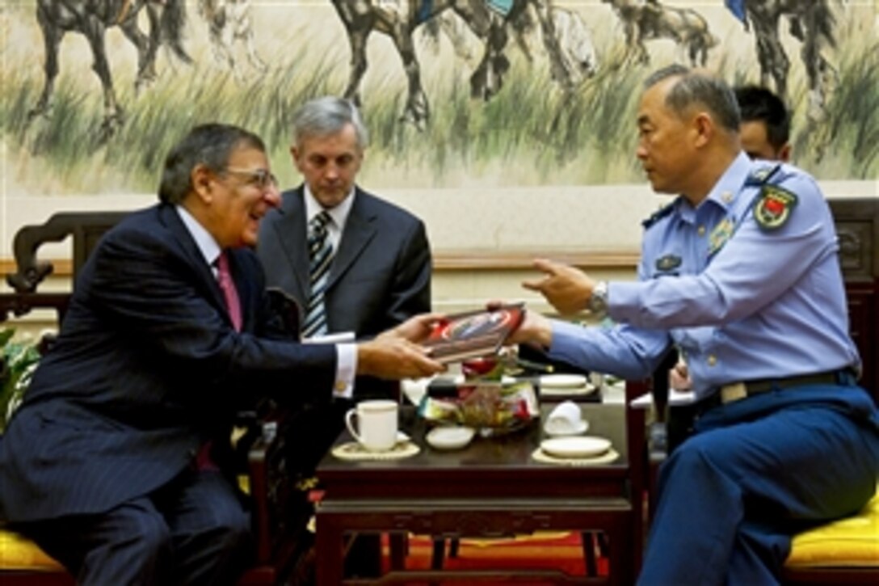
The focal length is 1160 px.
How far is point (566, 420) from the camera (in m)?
2.764
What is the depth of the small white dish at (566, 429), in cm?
276.0
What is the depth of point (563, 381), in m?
3.754
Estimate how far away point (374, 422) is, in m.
2.650
